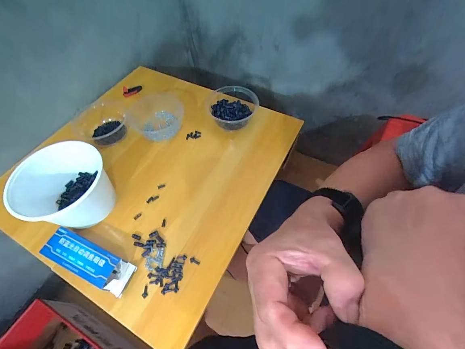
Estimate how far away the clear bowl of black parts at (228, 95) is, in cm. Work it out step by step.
Edge pixels: (207, 105), (259, 105)
Physical size ≈ 13.8 cm
Size in the image = 259 - 207 = 52 px
Focal length ≈ 230 px
Depth = focal length × physical size / size in the image = 230 × 13.8 / 52 = 61.0 cm
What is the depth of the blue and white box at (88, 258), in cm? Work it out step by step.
Edge pixels: (48, 239), (127, 283)
Physical size ≈ 16.6 cm
Size in the image = √((127 - 48)² + (283 - 239)²) = 90 px
Depth = focal length × physical size / size in the image = 230 × 16.6 / 90 = 42.4 cm
